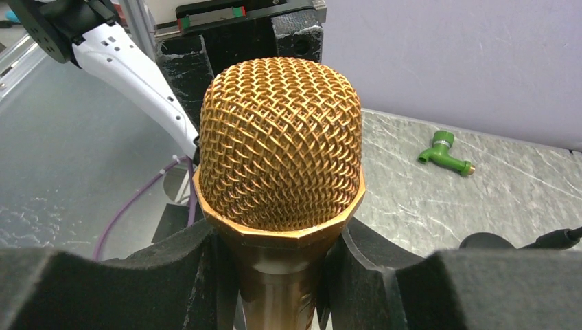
Looking at this photo, what's the depth of point (360, 36)? Measure in mm. About 559 mm
Which sits closer to the camera, point (233, 249) or point (444, 174), in this frame? Point (233, 249)
Point (54, 31) is how far from the camera? Measure in mm. About 348 mm
Estimate depth: point (361, 245). Measure in mm. About 83 mm
